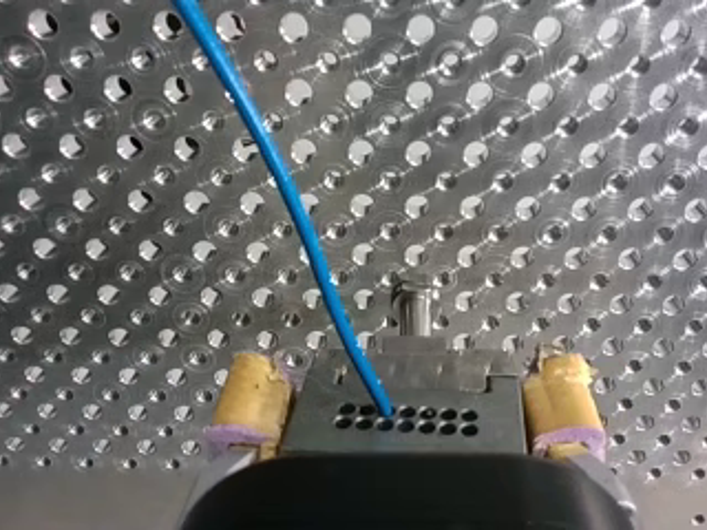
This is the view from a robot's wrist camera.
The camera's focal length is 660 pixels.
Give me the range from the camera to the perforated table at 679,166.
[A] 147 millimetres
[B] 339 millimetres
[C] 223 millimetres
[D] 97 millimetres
C
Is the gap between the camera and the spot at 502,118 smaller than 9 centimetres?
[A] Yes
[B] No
B
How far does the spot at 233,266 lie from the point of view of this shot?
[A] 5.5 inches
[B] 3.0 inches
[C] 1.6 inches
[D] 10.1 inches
D
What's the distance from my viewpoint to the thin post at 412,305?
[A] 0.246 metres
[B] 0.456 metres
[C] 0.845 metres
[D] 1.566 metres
A
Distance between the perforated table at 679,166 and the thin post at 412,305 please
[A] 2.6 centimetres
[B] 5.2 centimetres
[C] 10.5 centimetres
C
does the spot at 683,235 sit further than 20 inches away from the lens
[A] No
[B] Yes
A
